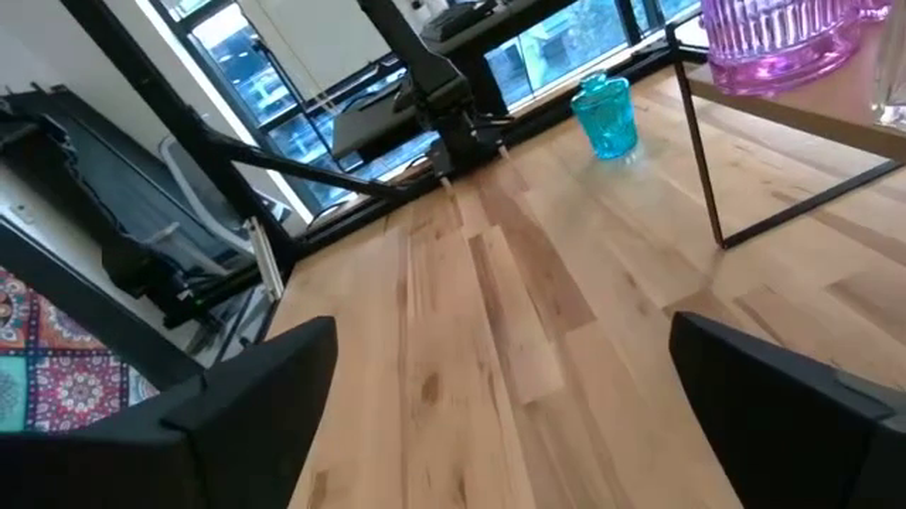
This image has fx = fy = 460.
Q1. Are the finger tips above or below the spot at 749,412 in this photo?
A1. Above

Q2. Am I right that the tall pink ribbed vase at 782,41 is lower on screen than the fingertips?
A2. No

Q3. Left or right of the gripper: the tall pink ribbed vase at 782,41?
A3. right

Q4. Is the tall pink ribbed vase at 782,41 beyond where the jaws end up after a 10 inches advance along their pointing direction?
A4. No

